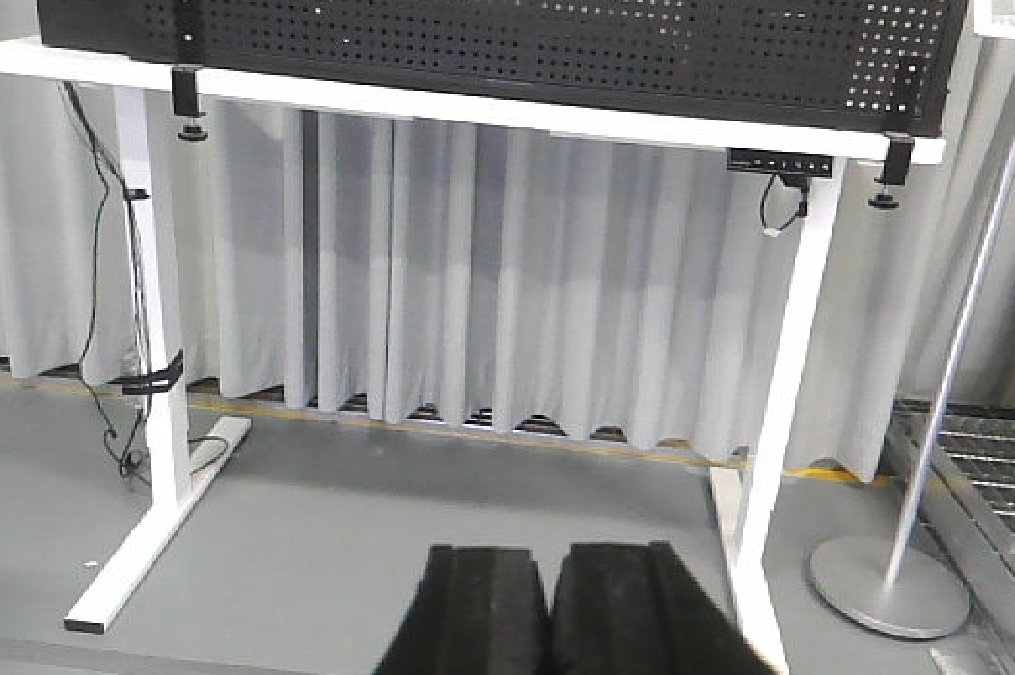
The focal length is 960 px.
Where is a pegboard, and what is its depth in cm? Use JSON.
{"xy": [778, 26], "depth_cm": 114.3}
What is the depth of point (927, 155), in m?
1.172
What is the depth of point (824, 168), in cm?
117.0
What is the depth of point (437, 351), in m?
2.077
